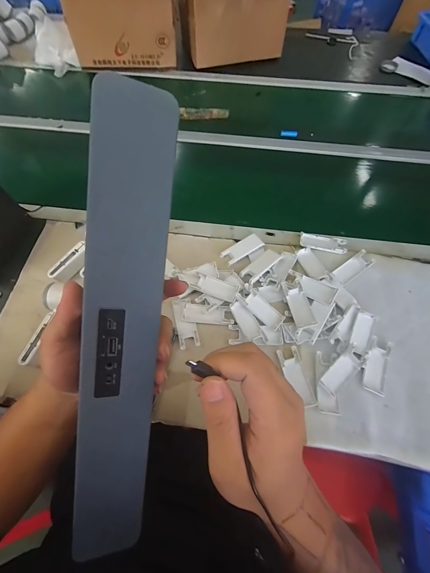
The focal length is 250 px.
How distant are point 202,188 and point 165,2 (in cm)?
58.5

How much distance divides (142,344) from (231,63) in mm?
1167

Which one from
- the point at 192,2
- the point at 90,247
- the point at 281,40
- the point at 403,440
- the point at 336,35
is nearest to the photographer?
the point at 90,247

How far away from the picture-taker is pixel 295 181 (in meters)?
0.689

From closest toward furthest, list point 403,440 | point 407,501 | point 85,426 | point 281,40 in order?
point 85,426 → point 403,440 → point 407,501 → point 281,40

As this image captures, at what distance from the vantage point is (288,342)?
48.2 centimetres

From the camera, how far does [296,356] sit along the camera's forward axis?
1.541 ft

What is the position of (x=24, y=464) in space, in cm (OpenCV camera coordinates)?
(-19.6, 18.3, 25.4)

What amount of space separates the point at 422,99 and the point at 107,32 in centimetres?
110.7

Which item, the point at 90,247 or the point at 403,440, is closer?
the point at 90,247

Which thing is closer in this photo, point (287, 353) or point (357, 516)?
point (287, 353)

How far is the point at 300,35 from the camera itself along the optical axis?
3.418ft

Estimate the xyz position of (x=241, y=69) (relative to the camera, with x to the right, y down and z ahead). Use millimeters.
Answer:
(101, -835, 953)

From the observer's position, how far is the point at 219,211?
2.507ft

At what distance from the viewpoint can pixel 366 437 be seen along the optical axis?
42.9 cm

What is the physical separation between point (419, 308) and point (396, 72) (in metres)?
0.937

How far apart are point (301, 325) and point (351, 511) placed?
46.4cm

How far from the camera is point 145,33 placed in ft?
2.668

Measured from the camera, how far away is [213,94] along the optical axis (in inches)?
33.88

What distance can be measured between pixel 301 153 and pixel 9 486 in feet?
2.737

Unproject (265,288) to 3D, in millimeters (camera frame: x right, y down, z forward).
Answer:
(109, 5, 533)

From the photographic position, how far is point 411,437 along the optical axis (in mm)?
431
